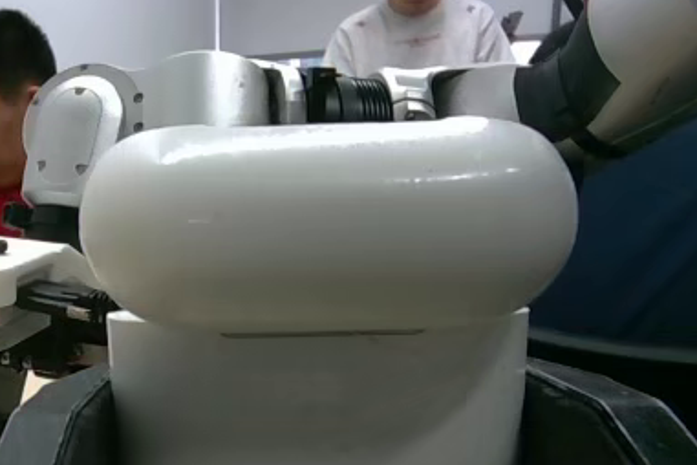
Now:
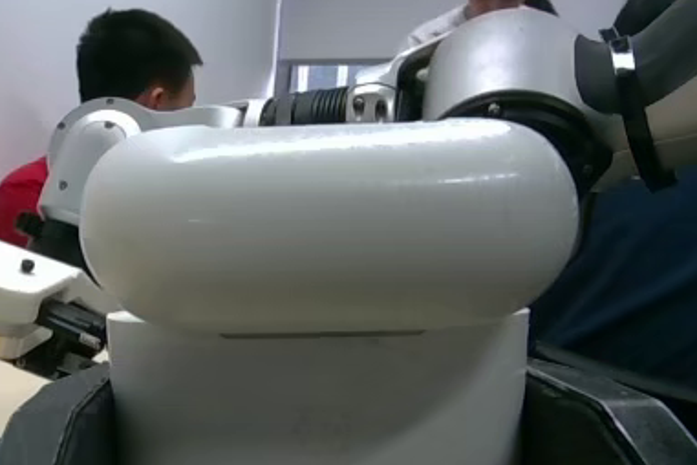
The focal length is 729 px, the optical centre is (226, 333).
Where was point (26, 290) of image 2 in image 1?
moved
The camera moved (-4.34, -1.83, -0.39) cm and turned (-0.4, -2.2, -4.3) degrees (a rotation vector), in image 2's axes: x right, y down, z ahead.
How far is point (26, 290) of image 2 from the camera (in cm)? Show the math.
In image 1: it moved, so can't triangulate
Depth ≈ 25.7 cm
